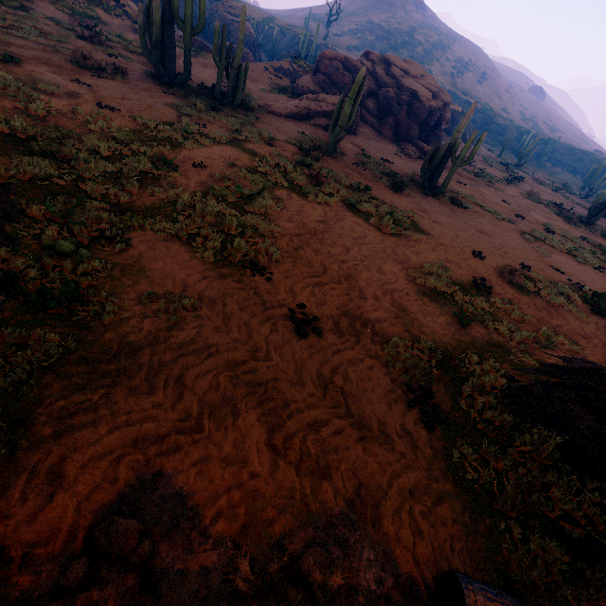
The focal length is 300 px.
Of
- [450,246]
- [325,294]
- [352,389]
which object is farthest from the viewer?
[450,246]

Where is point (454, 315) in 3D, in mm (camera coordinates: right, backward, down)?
(3507, -7035, 297)

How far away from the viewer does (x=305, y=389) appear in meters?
4.30

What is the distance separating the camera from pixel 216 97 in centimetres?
1484

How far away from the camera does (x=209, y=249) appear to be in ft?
19.7

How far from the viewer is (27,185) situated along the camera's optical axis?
5711 mm

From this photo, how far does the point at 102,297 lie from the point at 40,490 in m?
2.59

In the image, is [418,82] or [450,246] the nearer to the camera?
[450,246]

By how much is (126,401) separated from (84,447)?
1.95 ft

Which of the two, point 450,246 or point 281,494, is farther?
point 450,246

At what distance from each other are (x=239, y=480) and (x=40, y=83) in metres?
12.5

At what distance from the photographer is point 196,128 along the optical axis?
10.9 m

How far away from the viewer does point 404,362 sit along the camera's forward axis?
535 centimetres

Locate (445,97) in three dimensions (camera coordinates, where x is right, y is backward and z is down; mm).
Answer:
(12228, -26000, -17672)

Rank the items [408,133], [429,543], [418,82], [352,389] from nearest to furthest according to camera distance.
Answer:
1. [429,543]
2. [352,389]
3. [408,133]
4. [418,82]

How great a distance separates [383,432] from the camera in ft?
13.6

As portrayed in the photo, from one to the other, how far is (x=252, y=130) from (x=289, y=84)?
48.3 feet

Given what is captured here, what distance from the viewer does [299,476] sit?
3.31 metres

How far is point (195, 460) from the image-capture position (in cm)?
316

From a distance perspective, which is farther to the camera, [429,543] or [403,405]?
[403,405]

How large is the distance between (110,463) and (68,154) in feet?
23.8

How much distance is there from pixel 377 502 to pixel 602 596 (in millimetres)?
2259

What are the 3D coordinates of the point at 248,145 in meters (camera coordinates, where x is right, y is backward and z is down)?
(-2.07, -11.50, -5.98)
